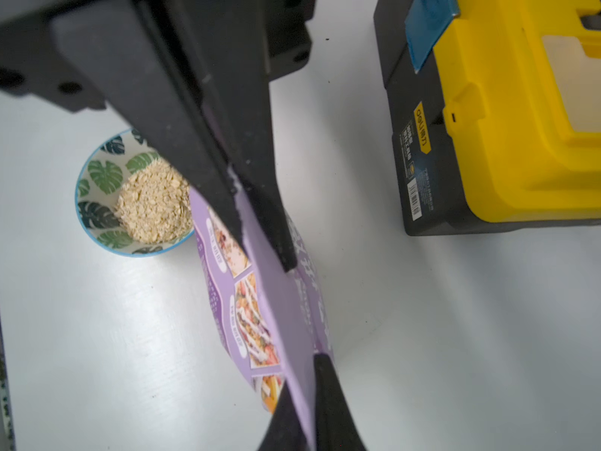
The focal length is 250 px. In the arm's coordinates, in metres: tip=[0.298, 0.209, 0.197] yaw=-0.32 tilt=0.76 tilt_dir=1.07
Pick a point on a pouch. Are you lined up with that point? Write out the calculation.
Pouch: pixel (267, 312)
Going straight down, the gripper lands at: (280, 322)
Error right in the image ≈ -0.018 m
Error up in the image ≈ 0.018 m
Image right, in the arm's axes = (cos(yaw), sin(yaw)) = (cos(-0.32), sin(-0.32)) = (0.949, -0.315)
Image up, in the arm's axes = (-sin(yaw), cos(yaw)) = (0.315, 0.949)
Move = error right · image right + error up · image up = -0.018 · (0.949, -0.315) + 0.018 · (0.315, 0.949) = (-0.011, 0.023) m
New position = tip + move = (0.298, 0.209) + (-0.011, 0.023) = (0.287, 0.232) m
Length of the move = √((-0.011)² + 0.023²) = 0.025 m
Lined up (within 0.02 m)? 0.025 ≥ 0.02, so no
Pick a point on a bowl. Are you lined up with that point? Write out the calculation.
Bowl: pixel (89, 218)
Going straight down, the gripper lands at: (280, 322)
Error right in the image ≈ -0.178 m
Error up in the image ≈ 0.085 m
Image right, in the arm's axes = (cos(yaw), sin(yaw)) = (cos(-0.32), sin(-0.32)) = (0.949, -0.315)
Image up, in the arm's axes = (-sin(yaw), cos(yaw)) = (0.315, 0.949)
Move = error right · image right + error up · image up = -0.178 · (0.949, -0.315) + 0.085 · (0.315, 0.949) = (-0.142, 0.137) m
New position = tip + move = (0.298, 0.209) + (-0.142, 0.137) = (0.156, 0.346) m
Length of the move = √((-0.142)² + 0.137²) = 0.197 m
Lined up (within 0.02 m)? 0.197 ≥ 0.02, so no
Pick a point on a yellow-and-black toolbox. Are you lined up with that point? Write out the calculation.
Yellow-and-black toolbox: pixel (540, 117)
Going straight down, the gripper lands at: (280, 322)
Error right in the image ≈ 0.136 m
Error up in the image ≈ 0.120 m
Image right, in the arm's axes = (cos(yaw), sin(yaw)) = (cos(-0.32), sin(-0.32)) = (0.949, -0.315)
Image up, in the arm's axes = (-sin(yaw), cos(yaw)) = (0.315, 0.949)
Move = error right · image right + error up · image up = 0.136 · (0.949, -0.315) + 0.120 · (0.315, 0.949) = (0.167, 0.071) m
New position = tip + move = (0.298, 0.209) + (0.167, 0.071) = (0.465, 0.280) m
Length of the move = √(0.167² + 0.071²) = 0.181 m
Lined up (within 0.02 m)? 0.181 ≥ 0.02, so no
